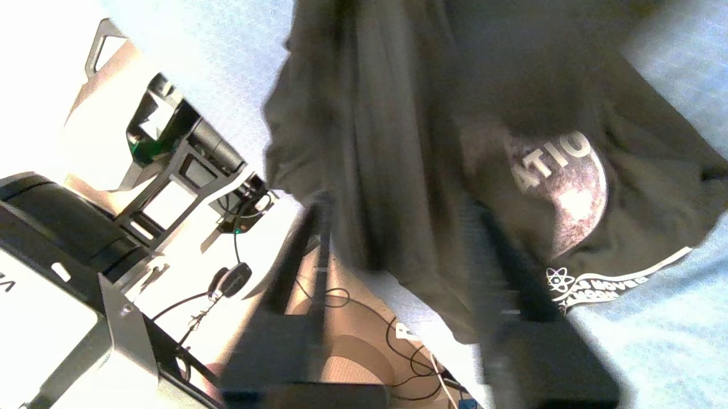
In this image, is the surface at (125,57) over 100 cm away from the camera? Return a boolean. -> False
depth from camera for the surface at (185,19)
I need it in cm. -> Around 26.4 cm
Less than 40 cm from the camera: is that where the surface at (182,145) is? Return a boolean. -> False
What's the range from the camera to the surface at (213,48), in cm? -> Around 27.1 cm
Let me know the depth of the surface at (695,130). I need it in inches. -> Around 8.4 in
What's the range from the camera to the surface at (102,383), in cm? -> Around 35.4 cm
